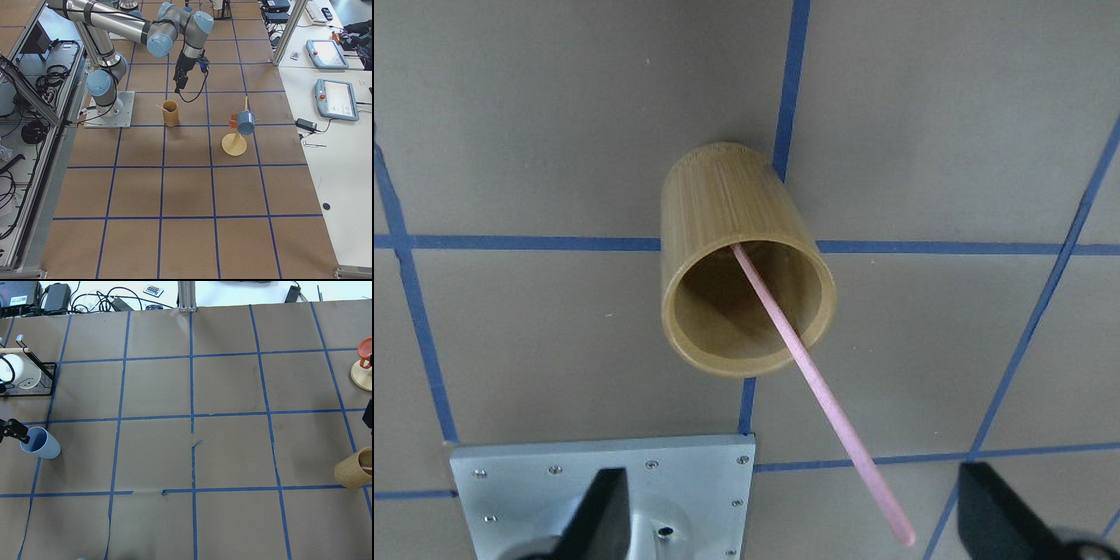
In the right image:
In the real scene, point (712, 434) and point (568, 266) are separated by 8 inches, point to point.
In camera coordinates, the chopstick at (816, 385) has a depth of 10 inches.
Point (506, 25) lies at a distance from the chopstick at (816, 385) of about 10 inches.
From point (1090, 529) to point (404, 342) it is 30 inches.
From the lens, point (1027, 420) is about 21 inches away.
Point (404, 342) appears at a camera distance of 15 inches.
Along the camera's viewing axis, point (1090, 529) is 26 inches out.
